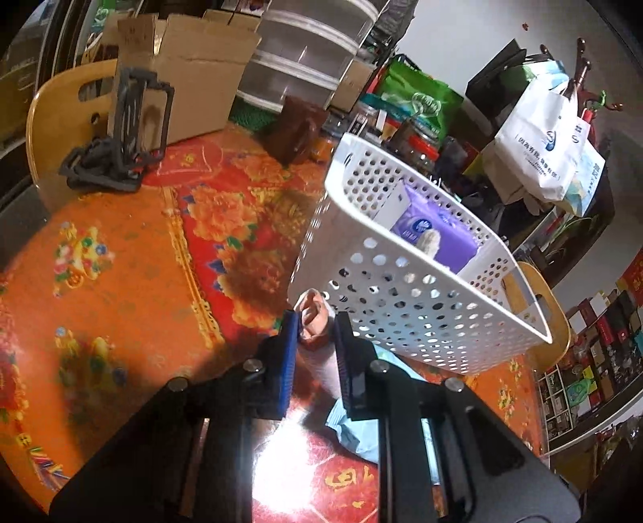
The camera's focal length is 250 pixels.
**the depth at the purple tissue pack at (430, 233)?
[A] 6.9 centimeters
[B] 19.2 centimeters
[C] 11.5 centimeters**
B

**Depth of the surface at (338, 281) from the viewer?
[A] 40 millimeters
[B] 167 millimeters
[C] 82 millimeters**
B

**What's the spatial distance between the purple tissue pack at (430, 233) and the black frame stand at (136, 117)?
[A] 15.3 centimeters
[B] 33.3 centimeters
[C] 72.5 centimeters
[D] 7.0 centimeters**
B

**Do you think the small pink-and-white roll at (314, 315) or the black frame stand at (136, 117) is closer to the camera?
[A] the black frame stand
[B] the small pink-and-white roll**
B

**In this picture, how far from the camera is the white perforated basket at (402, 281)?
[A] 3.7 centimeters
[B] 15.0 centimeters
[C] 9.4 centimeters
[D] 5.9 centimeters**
B

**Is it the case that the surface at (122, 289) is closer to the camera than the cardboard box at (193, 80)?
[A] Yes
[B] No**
A

